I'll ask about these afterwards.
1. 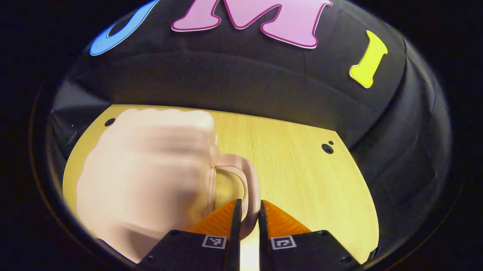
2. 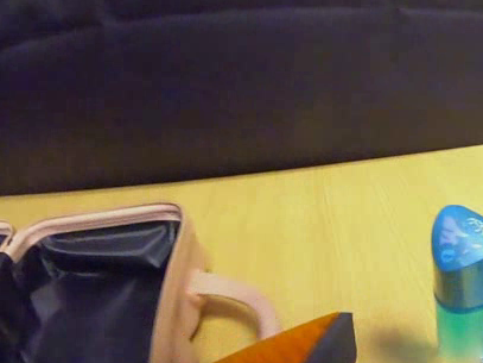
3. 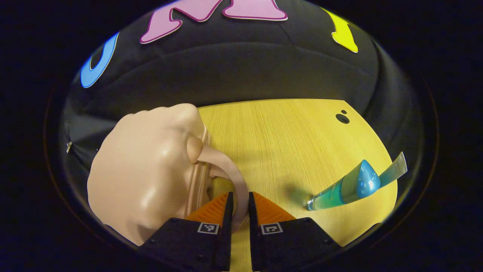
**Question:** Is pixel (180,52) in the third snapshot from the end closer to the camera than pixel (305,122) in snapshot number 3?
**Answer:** yes

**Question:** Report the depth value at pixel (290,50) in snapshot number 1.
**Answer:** roughly 25 cm

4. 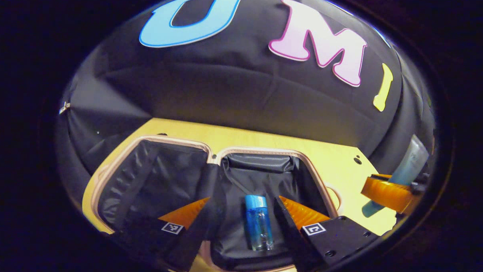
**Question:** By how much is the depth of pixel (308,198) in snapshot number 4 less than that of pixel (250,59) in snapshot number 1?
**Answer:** 6 cm

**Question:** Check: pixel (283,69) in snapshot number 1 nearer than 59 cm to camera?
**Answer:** yes

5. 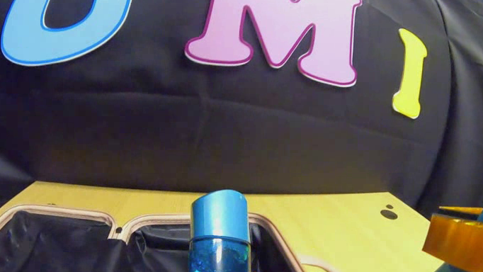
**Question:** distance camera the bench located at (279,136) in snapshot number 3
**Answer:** roughly 31 cm

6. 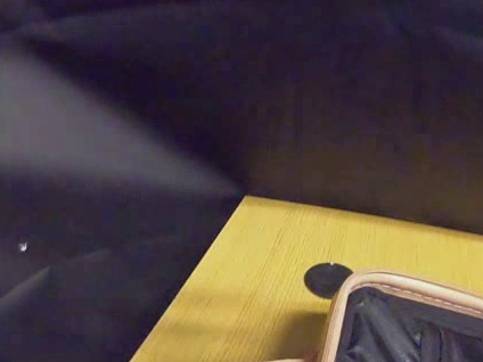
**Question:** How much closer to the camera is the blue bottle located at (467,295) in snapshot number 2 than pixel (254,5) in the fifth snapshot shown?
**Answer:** 24 cm

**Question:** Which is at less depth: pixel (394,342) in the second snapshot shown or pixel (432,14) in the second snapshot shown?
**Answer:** pixel (394,342) in the second snapshot shown

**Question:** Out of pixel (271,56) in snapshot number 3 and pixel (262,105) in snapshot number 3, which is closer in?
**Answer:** pixel (271,56) in snapshot number 3

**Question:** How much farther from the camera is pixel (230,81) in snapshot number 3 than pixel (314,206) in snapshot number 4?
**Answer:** 13 cm

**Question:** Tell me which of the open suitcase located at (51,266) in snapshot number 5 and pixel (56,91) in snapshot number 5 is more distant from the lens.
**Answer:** pixel (56,91) in snapshot number 5

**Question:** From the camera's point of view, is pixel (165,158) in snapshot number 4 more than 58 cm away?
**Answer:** no

